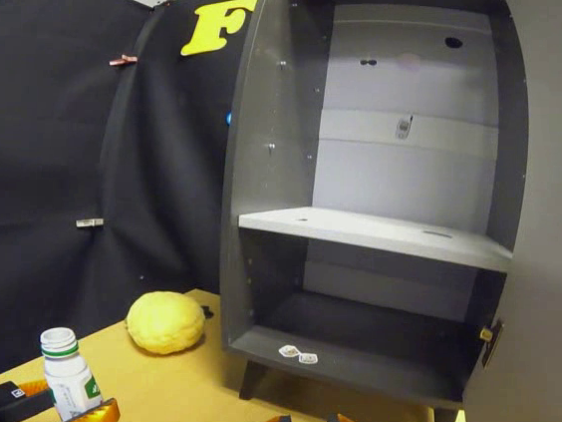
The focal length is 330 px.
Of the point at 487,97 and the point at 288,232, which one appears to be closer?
the point at 288,232

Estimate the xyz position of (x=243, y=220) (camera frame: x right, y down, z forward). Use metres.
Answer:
(-0.047, 0.013, 0.398)

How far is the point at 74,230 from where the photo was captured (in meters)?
0.89

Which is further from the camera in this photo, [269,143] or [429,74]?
[429,74]

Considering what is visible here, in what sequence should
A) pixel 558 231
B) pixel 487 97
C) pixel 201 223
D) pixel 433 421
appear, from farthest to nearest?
pixel 201 223, pixel 487 97, pixel 433 421, pixel 558 231

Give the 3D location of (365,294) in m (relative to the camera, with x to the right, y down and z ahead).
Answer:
(0.158, 0.176, 0.565)

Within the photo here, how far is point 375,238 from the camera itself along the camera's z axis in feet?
1.06

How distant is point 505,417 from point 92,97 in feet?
4.26

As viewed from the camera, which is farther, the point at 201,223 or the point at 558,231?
the point at 201,223

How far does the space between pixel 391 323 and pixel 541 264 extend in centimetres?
34.7

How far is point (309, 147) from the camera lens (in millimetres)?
563

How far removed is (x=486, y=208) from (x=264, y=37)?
465mm

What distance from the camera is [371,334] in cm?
45.0

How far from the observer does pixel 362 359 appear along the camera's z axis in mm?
385

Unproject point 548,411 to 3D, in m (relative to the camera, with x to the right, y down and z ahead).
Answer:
(0.164, 0.126, 0.104)

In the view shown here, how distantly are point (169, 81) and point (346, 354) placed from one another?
40.53 inches

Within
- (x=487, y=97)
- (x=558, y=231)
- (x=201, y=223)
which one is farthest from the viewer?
(x=201, y=223)

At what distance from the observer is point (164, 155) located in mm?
906

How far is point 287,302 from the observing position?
55.6 cm

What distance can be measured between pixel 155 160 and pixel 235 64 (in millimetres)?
400

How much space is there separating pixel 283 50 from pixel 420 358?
56.2 cm

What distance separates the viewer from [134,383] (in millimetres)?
451

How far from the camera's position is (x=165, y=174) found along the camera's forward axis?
0.90m
